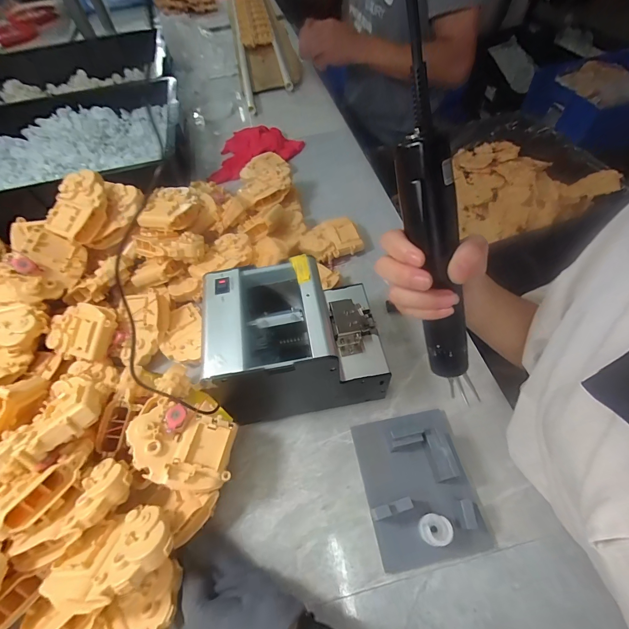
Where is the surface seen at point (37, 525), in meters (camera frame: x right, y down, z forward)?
(-0.234, 0.178, 0.277)

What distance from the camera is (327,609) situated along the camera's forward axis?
0.993 feet

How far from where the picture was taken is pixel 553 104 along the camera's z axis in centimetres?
146.1

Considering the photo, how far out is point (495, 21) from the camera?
6.349ft

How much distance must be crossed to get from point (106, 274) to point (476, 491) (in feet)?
1.708

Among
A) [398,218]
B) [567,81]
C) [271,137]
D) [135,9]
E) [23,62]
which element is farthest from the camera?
[567,81]

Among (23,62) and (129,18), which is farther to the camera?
(129,18)

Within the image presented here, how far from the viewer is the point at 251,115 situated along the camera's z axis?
80.7 cm

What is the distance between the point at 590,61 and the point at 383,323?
1.949 meters

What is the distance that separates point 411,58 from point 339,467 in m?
0.936

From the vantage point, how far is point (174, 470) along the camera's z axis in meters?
0.301

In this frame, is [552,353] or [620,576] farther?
[552,353]

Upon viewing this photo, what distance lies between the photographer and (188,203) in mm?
492

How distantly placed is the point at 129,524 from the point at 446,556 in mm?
296

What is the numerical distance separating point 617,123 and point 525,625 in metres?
1.748

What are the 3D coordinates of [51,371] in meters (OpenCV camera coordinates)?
(-0.344, 0.075, 0.429)

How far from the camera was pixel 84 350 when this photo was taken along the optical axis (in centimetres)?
41.2

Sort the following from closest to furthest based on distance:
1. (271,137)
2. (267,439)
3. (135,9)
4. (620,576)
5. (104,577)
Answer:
(620,576) → (104,577) → (267,439) → (271,137) → (135,9)

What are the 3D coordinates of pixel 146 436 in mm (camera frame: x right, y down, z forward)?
(-158, 114, 307)

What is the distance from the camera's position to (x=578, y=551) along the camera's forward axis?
312 millimetres

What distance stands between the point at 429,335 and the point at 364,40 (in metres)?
0.885

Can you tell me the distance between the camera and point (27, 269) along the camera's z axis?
409 mm

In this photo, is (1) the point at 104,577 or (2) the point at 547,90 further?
(2) the point at 547,90
